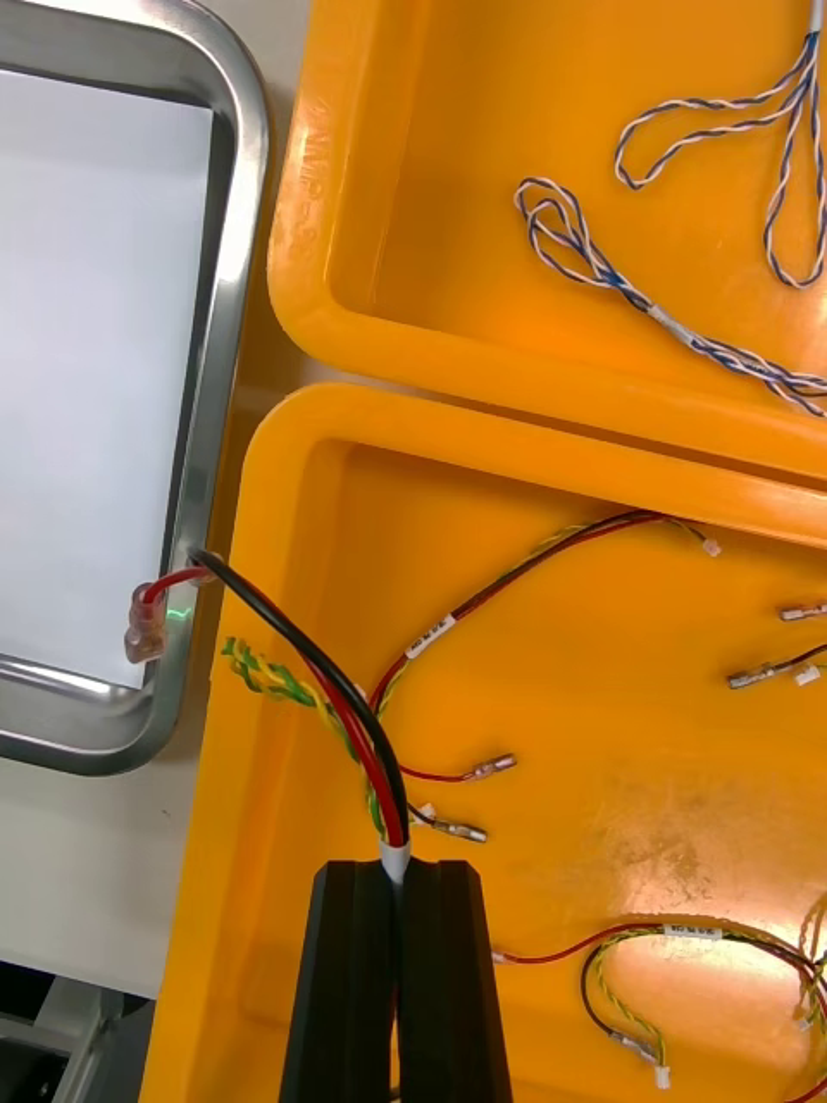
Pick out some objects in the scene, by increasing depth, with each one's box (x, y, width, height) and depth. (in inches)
1. metal tray: [0, 0, 270, 776]; 7.9 in
2. blue and white wire: [515, 178, 312, 239]; 8.8 in
3. yellow plastic tray: [269, 0, 558, 477]; 9.1 in
4. white paper sheet: [0, 72, 212, 614]; 9.2 in
5. yellow plastic tray: [141, 386, 686, 717]; 10.6 in

